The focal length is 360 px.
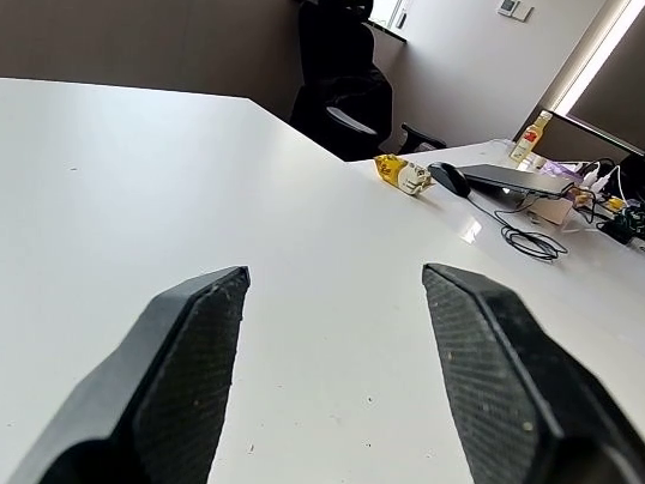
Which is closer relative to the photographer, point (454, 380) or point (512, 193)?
point (454, 380)

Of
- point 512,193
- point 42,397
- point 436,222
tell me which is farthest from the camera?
point 512,193

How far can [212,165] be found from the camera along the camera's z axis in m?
0.412

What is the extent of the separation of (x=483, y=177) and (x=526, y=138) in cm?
72.5

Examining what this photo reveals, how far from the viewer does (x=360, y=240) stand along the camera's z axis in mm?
406

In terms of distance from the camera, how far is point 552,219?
83.2 cm

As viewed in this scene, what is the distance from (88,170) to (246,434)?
0.265 metres

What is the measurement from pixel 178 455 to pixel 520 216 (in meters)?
0.848

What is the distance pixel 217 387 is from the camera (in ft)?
0.258

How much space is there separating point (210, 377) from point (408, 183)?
55.7cm

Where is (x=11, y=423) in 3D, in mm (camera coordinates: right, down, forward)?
(-132, 77, 153)

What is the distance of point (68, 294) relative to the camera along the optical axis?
215 mm

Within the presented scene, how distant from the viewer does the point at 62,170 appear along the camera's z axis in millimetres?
306

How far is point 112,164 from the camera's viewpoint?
0.339 metres

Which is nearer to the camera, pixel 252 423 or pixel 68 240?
pixel 252 423

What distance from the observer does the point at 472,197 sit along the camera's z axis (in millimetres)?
754

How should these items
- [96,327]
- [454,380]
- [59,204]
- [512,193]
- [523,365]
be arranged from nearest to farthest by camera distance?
[523,365], [454,380], [96,327], [59,204], [512,193]

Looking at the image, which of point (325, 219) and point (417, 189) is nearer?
point (325, 219)

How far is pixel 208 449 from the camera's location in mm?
73

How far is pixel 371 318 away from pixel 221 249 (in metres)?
0.136

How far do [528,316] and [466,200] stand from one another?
0.707m

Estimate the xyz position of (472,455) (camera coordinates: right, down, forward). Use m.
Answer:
(0.029, 0.042, 0.070)

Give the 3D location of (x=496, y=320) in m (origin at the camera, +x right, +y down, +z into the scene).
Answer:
(0.032, 0.014, 0.065)
